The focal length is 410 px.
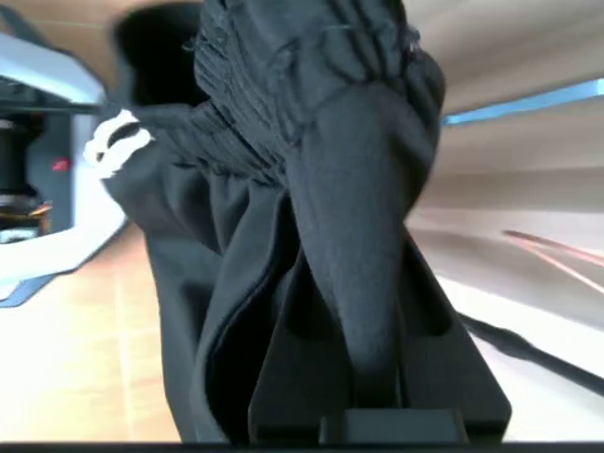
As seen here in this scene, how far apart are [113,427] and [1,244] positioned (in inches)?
25.95

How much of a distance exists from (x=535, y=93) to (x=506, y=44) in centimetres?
16.7

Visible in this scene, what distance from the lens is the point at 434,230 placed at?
1143 millimetres

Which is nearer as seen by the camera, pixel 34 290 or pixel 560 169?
pixel 560 169

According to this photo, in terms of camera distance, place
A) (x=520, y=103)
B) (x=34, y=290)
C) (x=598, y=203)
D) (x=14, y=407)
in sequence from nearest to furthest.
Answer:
(x=598, y=203) → (x=520, y=103) → (x=34, y=290) → (x=14, y=407)

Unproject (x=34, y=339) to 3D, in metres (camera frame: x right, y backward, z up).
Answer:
(-0.722, -1.114, -0.305)

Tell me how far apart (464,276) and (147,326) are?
89.3 centimetres

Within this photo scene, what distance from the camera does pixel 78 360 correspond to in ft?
3.79

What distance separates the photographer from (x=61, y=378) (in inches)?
45.15

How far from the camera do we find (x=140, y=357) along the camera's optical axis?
1202 mm

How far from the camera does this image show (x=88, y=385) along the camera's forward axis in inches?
46.07

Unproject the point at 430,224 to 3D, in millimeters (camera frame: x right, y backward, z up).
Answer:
(365, -1131, 4)

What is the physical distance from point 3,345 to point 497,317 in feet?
4.05

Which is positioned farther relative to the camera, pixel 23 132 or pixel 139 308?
pixel 139 308

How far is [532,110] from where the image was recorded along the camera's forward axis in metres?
0.72

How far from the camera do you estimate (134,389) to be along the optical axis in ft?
3.96

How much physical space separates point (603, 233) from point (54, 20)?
1.28 m

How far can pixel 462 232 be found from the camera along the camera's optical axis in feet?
3.32

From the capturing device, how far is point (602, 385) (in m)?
0.42

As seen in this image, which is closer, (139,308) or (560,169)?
(560,169)

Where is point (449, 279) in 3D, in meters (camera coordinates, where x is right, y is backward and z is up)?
(0.367, -0.986, -0.134)

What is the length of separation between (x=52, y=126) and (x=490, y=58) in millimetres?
940

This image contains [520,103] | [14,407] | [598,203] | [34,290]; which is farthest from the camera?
[14,407]
